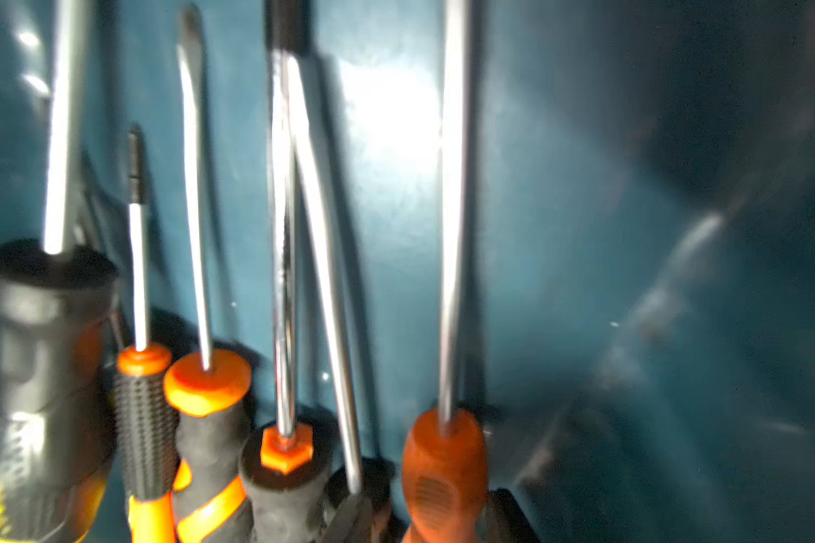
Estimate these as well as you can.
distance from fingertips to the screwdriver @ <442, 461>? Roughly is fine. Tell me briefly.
Right now, the screwdriver @ <442, 461> is 2 centimetres from the gripper tips.
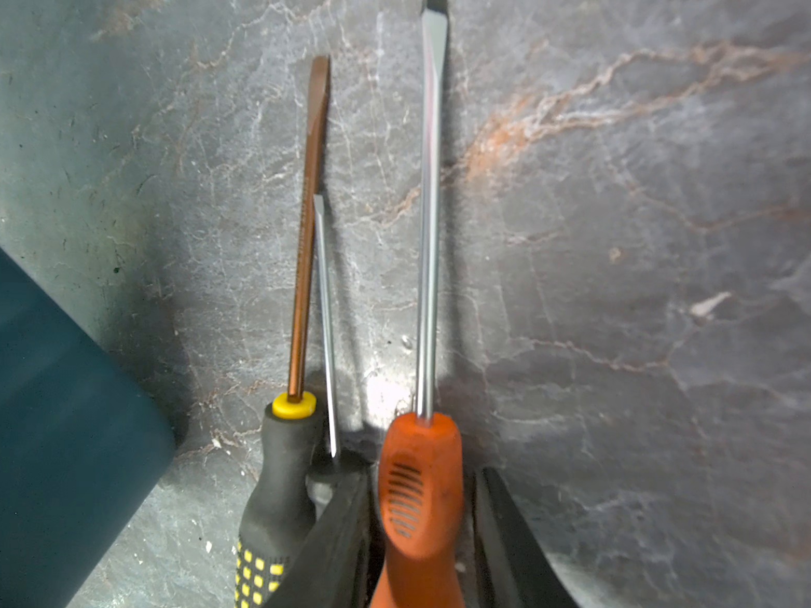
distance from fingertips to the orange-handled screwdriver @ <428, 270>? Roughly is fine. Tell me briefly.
Right now, the orange-handled screwdriver @ <428, 270> is 6 centimetres from the gripper tips.
